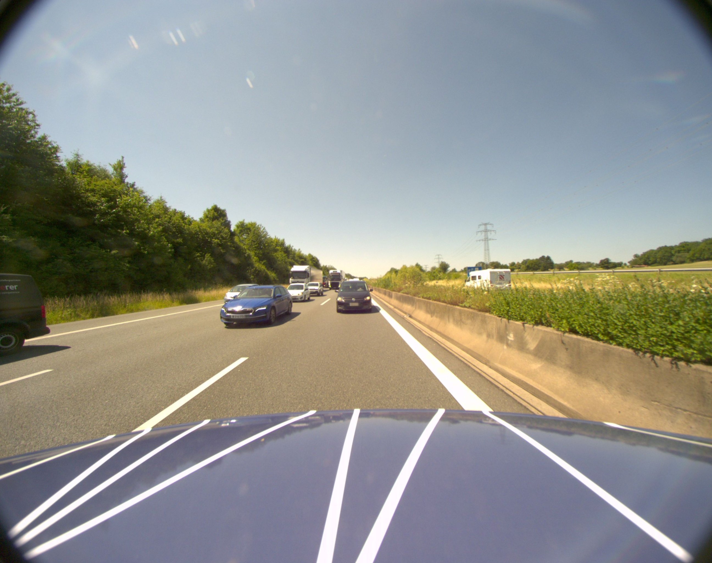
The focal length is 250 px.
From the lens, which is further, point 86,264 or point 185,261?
point 185,261

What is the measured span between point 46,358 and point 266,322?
517 centimetres

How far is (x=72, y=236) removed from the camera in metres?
16.8

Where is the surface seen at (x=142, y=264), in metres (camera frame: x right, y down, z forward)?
(-17.59, -1.61, 20.47)

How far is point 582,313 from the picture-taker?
2983 millimetres

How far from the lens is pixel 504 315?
13.9 feet

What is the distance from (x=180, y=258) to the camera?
27.7 m

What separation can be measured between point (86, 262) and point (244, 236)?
41807 mm

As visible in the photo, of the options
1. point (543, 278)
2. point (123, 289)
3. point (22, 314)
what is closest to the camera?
point (22, 314)

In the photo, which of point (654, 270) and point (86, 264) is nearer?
point (86, 264)

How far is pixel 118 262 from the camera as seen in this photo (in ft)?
56.4

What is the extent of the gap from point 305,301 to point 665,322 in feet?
61.5

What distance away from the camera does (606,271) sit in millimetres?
27166

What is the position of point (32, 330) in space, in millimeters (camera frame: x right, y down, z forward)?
(-8115, 1148, 6239)

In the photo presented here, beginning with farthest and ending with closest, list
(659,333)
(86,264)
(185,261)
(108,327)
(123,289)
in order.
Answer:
1. (185,261)
2. (123,289)
3. (86,264)
4. (108,327)
5. (659,333)

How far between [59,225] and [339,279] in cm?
3610

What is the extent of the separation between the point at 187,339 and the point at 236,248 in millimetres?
40126

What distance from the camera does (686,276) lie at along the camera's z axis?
20065 millimetres

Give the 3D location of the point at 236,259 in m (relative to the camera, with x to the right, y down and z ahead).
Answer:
(-19.99, -4.18, 41.44)

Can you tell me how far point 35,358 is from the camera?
6055 millimetres

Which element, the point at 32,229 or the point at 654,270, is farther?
the point at 654,270

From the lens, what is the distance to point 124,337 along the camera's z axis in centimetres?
813

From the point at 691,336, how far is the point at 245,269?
151 ft
